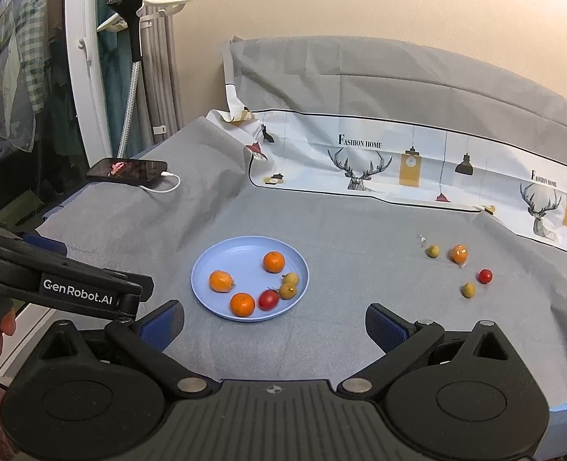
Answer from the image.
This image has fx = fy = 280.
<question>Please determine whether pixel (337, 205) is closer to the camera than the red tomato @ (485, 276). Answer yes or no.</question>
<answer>no</answer>
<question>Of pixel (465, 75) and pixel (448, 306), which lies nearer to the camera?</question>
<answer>pixel (448, 306)</answer>
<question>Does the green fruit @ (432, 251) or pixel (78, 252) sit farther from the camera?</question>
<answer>the green fruit @ (432, 251)</answer>
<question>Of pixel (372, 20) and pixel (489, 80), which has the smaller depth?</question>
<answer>pixel (489, 80)</answer>
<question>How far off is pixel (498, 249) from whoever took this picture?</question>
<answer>20.8 inches</answer>
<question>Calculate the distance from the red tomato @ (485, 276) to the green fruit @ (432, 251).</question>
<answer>5.1 inches</answer>
